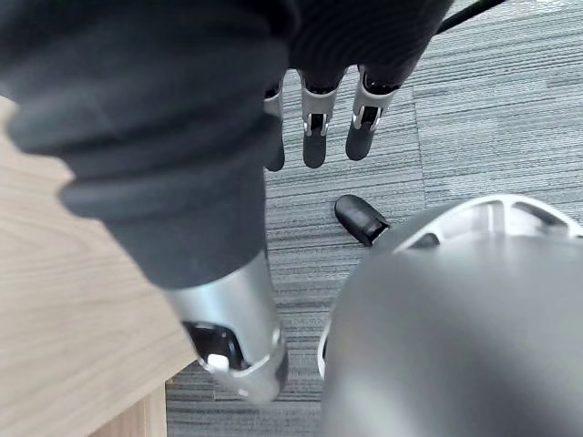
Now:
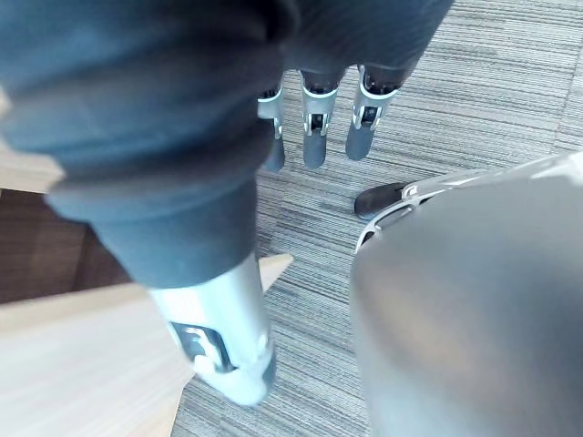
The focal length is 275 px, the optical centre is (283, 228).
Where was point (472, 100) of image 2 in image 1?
[343, 174]
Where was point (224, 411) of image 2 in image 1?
out of view
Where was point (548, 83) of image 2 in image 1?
[399, 141]
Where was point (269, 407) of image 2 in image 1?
out of view
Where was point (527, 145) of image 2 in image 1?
[403, 198]
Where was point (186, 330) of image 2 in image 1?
on the gripper
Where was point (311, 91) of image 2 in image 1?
on the gripper
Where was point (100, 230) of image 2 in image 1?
on the gripper
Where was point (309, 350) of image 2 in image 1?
out of view
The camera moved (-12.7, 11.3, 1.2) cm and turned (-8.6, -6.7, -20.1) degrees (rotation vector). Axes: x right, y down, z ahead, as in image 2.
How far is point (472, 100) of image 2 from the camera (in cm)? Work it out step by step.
In image 1: (343, 174)
Lens distortion: small
Corrected for the turn = (343, 174) rotated by (8.6, 6.7, 20.1) degrees = (404, 159)
Shift in x = 404 - 472 = -68 px
Pixels from centre = 404 - 283 = 121 px
Depth = (focal length · move right - pixels from centre · move ahead) / shift = (275 · (-12.7) - 121 · 1.2) / (-68) = (-3492.5 - 145.2) / (-68) = -3637.7 / (-68) = 53.5 cm
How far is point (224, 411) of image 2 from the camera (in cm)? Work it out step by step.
In image 1: out of view, so can't triangulate
Depth by eye ≈ 66.8 cm
